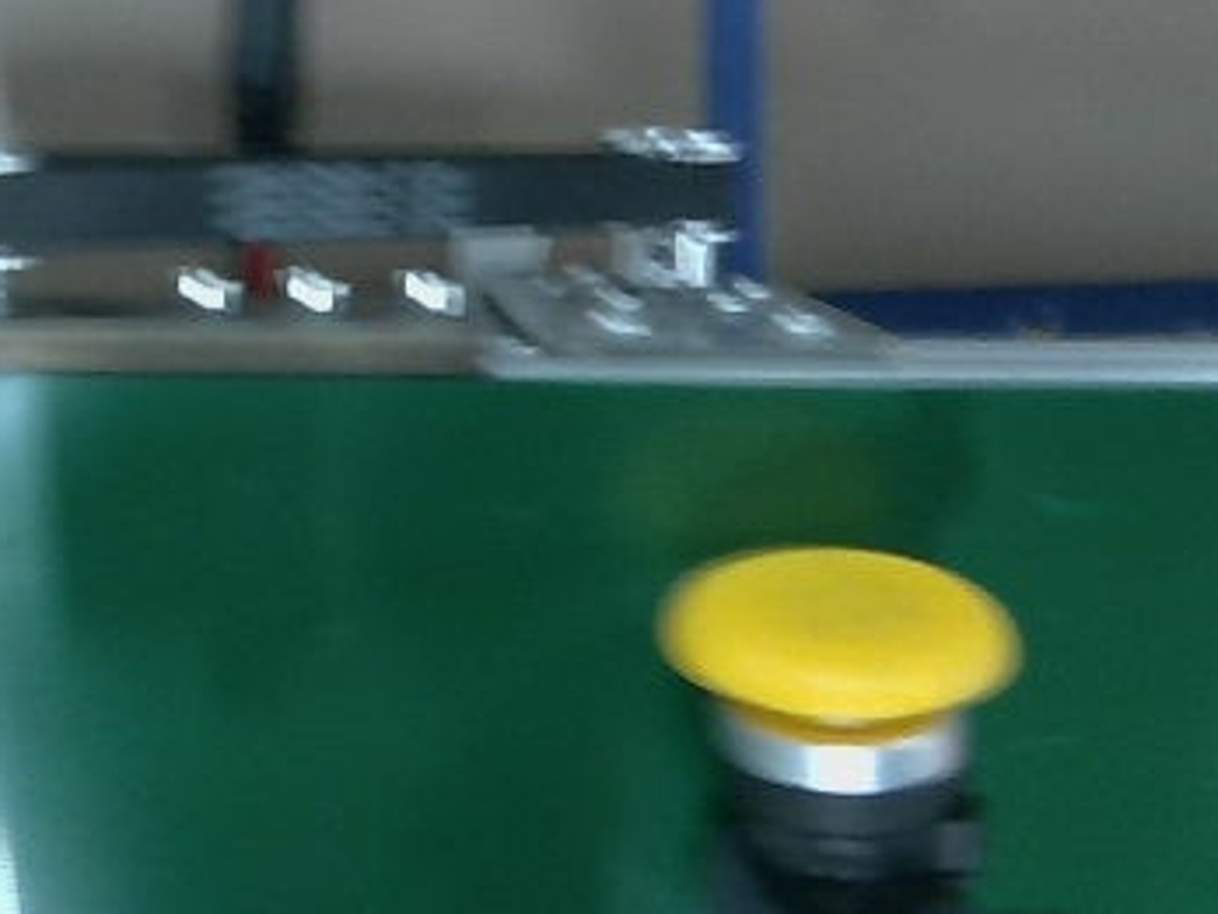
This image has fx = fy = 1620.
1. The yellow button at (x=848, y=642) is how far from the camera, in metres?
Somewhere near 0.205 m.
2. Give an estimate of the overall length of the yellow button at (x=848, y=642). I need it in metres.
I'd say 0.046 m.
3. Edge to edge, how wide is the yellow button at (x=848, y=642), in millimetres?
Approximately 24 mm.
